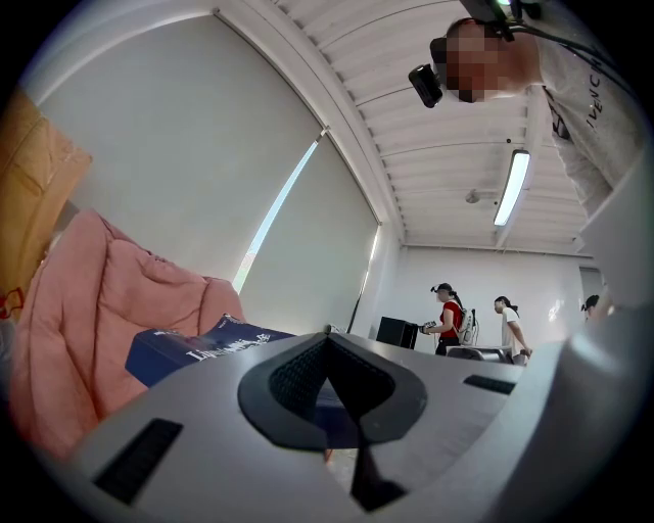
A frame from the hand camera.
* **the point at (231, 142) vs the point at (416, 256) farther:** the point at (416, 256)
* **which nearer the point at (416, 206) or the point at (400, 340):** the point at (400, 340)
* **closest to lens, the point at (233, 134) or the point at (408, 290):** the point at (233, 134)
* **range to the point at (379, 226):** 2.5 meters
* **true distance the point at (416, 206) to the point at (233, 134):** 2.6 meters
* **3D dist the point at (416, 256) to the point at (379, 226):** 1.1 meters
